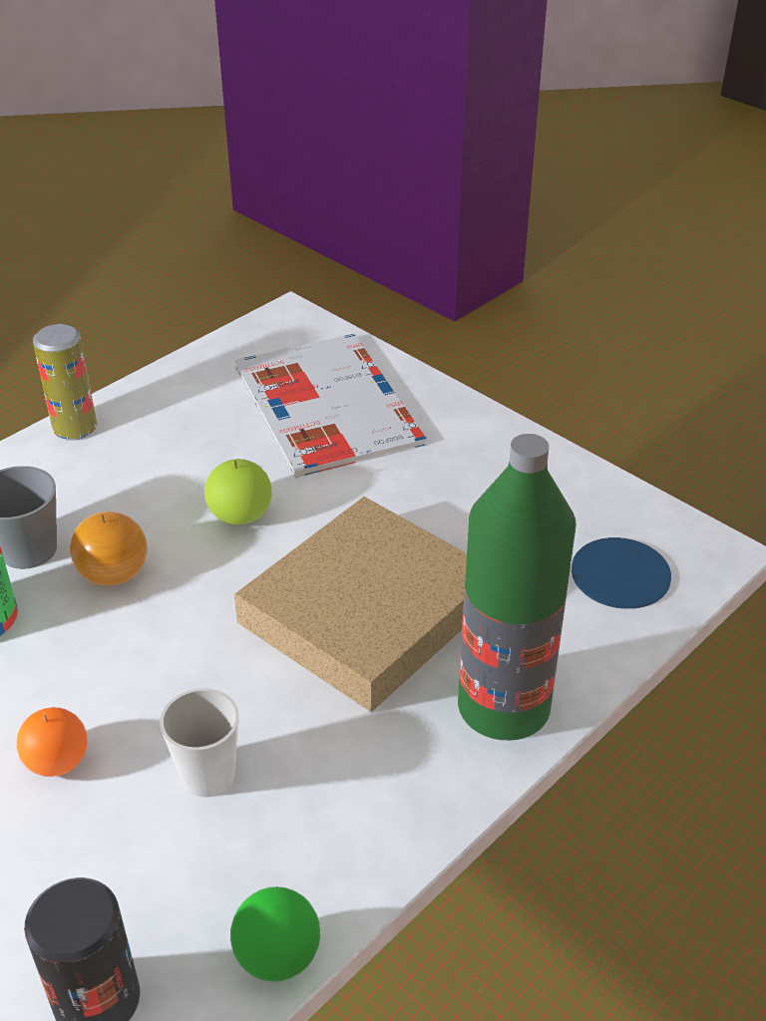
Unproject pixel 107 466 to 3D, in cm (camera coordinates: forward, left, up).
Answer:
(143.9, 32.1, 5.2)

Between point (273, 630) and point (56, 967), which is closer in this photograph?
point (56, 967)

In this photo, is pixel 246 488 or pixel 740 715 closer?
pixel 246 488

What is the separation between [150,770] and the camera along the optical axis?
1.114 m

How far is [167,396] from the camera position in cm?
154.2

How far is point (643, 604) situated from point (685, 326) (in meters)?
1.730

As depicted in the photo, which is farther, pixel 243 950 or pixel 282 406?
pixel 282 406

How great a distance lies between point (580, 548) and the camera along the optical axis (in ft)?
4.353

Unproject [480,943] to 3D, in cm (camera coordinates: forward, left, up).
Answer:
(169.6, -13.3, -59.4)

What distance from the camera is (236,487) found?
1.316 metres

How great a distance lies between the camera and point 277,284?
2996mm

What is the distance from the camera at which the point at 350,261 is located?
303.0 centimetres

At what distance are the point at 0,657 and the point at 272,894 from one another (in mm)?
425

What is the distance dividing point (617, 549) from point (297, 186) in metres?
1.957

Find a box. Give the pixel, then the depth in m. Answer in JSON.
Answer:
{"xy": [360, 601], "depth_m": 1.214}

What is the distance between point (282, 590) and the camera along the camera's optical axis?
4.019 ft

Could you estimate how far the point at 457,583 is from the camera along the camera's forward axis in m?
1.232

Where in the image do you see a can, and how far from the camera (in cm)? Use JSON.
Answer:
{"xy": [65, 381], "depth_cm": 141.5}

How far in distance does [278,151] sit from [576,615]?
2.067 metres
